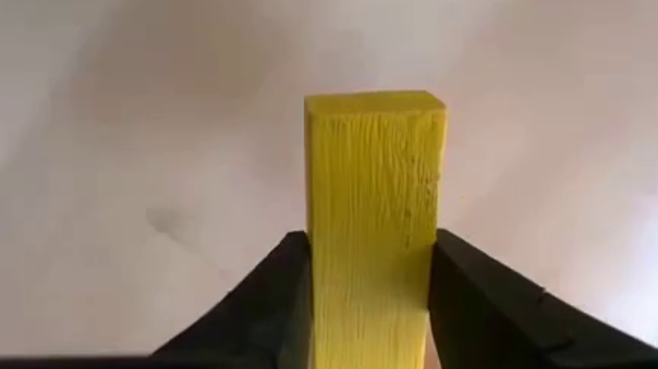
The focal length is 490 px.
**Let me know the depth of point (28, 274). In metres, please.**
0.166 m.

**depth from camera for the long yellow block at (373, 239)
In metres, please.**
0.094 m.

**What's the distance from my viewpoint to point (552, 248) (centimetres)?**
21.4 cm.

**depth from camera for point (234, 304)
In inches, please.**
2.8 in.

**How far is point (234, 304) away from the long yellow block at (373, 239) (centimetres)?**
3.2 cm.

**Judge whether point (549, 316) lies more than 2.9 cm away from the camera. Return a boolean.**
True

